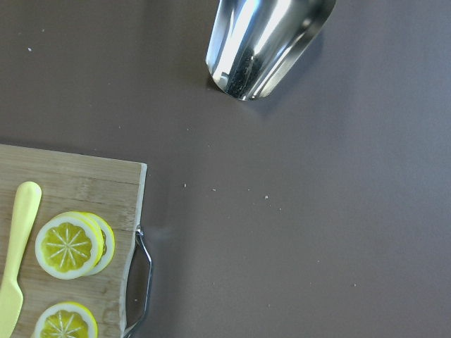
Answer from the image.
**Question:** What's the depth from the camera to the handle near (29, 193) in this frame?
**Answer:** 30.2 cm

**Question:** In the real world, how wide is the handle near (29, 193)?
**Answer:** 1.8 cm

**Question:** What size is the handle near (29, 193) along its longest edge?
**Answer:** 9.3 cm

